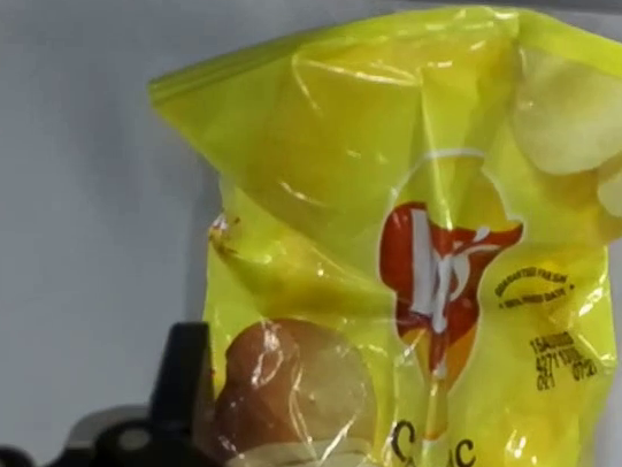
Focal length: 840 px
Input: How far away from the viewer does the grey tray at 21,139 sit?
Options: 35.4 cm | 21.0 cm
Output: 21.0 cm
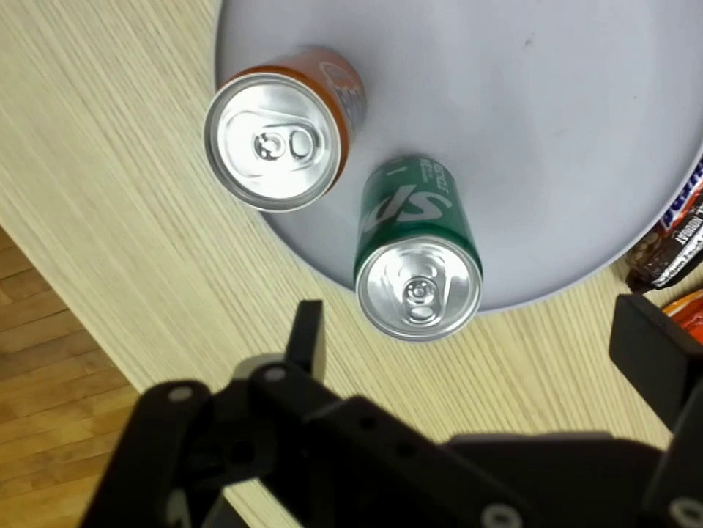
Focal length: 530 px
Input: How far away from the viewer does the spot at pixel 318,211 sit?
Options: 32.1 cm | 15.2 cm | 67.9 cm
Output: 32.1 cm
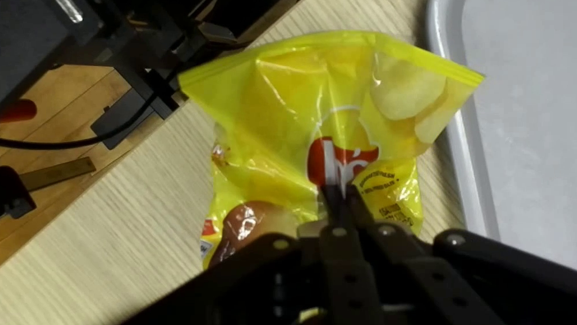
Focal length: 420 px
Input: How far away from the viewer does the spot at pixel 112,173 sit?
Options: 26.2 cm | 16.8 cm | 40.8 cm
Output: 26.2 cm
